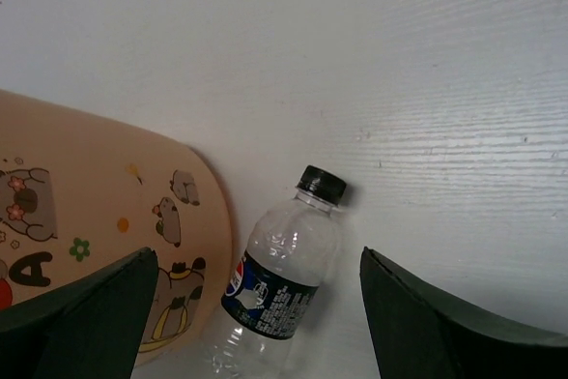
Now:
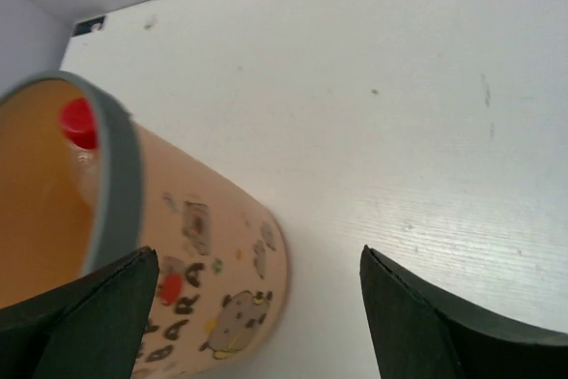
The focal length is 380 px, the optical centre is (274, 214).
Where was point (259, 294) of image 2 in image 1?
[178, 266]
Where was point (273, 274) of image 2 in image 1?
[202, 234]
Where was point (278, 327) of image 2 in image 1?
hidden
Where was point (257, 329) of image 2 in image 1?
[194, 306]
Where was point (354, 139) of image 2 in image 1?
[282, 31]
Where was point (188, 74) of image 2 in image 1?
[97, 6]
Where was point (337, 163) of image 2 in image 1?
[268, 71]
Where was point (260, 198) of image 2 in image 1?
[192, 139]
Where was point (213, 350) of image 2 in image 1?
hidden
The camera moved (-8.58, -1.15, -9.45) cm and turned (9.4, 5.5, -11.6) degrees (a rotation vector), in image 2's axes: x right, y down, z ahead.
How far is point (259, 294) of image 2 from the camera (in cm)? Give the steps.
Match in image 1: (178, 266)
Lens distortion: small
With the camera's turn undone = (178, 266) rotated by (-9.4, -5.5, 11.6) degrees = (119, 308)
Parallax in x = 119 − 259 = -140 px
Pixels from centre = 119 − 274 = -155 px
Depth = (focal length × move right − pixels from centre × move ahead) / parallax = (380 × (-8.58) − (-155) × (-9.45)) / (-140) = (-3260.4 − 1464.75) / (-140) = -4725.15 / (-140) = 33.8 cm
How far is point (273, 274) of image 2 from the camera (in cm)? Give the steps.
Match in image 1: (202, 234)
Lens distortion: small
With the camera's turn undone = (202, 234) rotated by (-9.4, -5.5, 11.6) degrees = (153, 279)
Parallax in x = 153 − 273 = -120 px
Pixels from centre = 153 − 274 = -121 px
Depth = (focal length × move right − pixels from centre × move ahead) / parallax = (380 × (-8.58) − (-121) × (-9.45)) / (-120) = (-3260.4 − 1143.45) / (-120) = -4403.85 / (-120) = 36.7 cm
